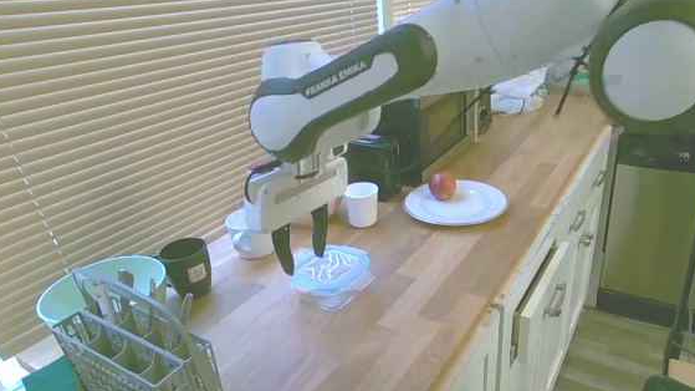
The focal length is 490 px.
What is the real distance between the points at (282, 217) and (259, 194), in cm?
6.2
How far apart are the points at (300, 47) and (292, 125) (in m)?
0.153
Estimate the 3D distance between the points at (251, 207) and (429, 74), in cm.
34.0
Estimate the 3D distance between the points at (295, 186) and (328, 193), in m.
0.080
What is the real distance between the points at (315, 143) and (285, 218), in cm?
19.3
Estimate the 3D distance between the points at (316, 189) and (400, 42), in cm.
35.5
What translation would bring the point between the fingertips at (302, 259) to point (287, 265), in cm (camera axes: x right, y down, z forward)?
-1.8, 0.7, -3.2
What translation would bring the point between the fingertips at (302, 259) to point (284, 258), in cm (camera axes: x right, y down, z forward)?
-2.3, -0.5, -3.8
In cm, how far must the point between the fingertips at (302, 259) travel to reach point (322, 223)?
6.9
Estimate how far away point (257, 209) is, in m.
0.685
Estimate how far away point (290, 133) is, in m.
0.558
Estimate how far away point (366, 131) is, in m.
0.657
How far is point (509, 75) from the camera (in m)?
0.484
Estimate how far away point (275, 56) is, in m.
0.652
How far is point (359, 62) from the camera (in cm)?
49.3
